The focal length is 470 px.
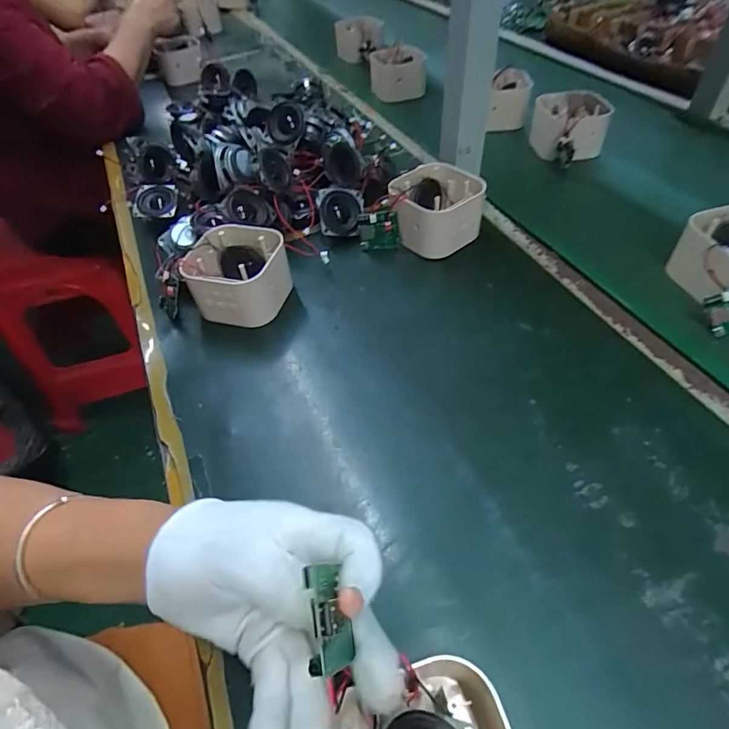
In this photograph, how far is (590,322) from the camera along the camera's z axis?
1.465ft

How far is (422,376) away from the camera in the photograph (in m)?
0.415

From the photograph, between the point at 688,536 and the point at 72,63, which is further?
the point at 72,63

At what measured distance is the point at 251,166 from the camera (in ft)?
1.717

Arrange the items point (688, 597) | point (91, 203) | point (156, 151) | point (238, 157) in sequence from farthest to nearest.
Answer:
point (91, 203) > point (156, 151) > point (238, 157) > point (688, 597)

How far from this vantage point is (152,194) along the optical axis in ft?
1.940

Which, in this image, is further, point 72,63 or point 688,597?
point 72,63

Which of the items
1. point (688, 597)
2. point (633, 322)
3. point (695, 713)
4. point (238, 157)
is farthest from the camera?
point (238, 157)

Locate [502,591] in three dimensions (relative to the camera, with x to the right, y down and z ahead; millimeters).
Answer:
(89, 146, 301)

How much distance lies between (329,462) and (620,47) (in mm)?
952

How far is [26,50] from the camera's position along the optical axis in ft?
2.290

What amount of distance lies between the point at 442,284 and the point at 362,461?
0.714 feet

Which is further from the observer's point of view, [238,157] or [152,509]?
[238,157]

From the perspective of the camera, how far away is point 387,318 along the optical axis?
469 mm

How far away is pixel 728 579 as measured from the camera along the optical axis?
29.5cm

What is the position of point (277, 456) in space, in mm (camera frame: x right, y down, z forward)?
(-70, 74, 380)

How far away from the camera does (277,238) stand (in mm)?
472

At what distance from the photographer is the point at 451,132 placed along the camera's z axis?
54.2 cm

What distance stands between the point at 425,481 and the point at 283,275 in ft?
0.802

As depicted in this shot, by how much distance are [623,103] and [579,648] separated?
933mm

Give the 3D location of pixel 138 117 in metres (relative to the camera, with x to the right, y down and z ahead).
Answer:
(-0.377, -0.413, 0.782)

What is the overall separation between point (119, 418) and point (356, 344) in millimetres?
1020

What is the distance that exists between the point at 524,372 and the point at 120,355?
1024 millimetres
